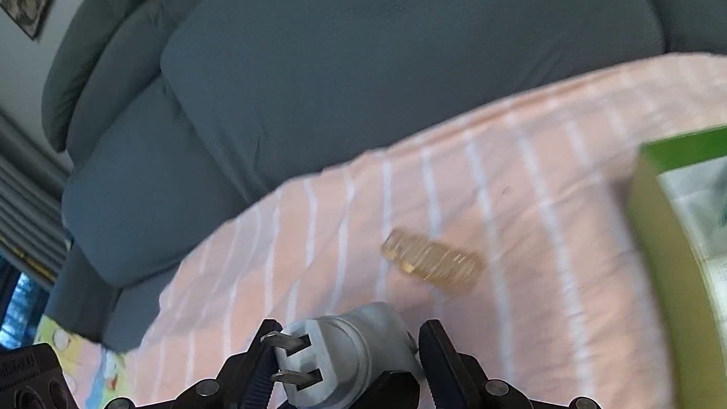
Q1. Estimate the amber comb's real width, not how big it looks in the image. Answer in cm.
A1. roughly 3.5 centimeters

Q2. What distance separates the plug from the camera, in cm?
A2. roughly 10.6 centimeters

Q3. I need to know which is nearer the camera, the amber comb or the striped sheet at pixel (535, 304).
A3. the striped sheet

